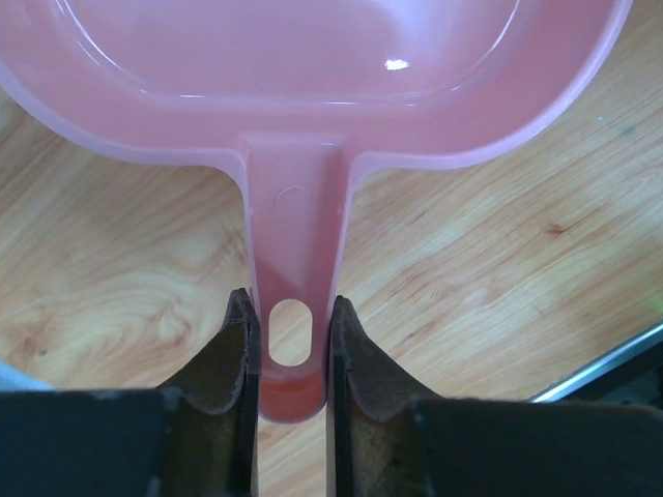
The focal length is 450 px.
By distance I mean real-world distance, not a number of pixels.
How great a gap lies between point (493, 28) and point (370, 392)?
114 mm

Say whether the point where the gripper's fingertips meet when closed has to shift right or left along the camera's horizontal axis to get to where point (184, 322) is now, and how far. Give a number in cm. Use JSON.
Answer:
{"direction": "left", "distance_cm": 5.3}

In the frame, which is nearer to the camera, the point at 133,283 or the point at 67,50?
the point at 67,50

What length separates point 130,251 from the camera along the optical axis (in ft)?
0.56

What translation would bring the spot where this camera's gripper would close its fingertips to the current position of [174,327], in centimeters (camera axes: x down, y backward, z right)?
(1.6, -4.2, -5.8)

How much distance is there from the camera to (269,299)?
11.8cm

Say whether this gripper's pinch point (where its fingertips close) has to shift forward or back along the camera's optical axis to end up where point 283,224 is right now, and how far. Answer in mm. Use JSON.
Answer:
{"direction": "back", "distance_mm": 39}

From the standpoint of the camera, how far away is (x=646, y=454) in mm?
33

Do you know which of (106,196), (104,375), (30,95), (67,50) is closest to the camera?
(30,95)

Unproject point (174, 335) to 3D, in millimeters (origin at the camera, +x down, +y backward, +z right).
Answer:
(38, -193, -69)

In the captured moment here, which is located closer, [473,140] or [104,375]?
[473,140]

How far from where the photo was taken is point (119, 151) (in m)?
0.10

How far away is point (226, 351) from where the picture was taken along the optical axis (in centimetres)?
9.4

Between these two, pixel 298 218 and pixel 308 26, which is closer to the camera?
pixel 298 218

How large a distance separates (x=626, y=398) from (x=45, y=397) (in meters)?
0.28

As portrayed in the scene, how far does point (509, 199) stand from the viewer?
7.17 inches

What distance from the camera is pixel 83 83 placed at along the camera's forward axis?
0.11 meters

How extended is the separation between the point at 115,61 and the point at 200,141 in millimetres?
49

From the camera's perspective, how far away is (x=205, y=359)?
90 mm

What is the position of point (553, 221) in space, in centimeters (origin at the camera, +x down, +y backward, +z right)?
(-1.1, -19.0, 9.1)

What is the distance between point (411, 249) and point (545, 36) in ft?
0.30

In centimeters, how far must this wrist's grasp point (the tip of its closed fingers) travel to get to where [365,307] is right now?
5.7

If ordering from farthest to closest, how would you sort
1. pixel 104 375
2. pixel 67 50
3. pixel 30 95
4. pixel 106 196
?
pixel 104 375, pixel 106 196, pixel 67 50, pixel 30 95

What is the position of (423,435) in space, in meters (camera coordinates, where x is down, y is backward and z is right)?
(0.016, -0.039, 0.008)

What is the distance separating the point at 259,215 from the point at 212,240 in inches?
2.76

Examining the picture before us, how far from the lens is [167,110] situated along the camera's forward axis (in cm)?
12.4

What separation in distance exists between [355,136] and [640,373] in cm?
22.0
